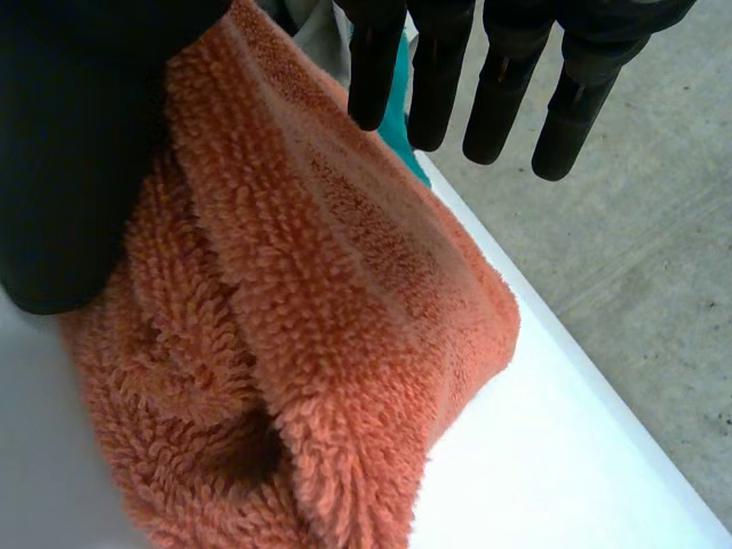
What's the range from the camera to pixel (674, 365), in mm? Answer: 552mm
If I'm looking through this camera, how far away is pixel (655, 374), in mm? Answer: 562mm
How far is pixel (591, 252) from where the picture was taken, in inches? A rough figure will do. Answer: 25in
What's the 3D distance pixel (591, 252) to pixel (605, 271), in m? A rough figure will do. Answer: 0.03m
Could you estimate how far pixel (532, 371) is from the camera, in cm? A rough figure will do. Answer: 34cm
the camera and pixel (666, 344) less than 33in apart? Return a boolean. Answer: true
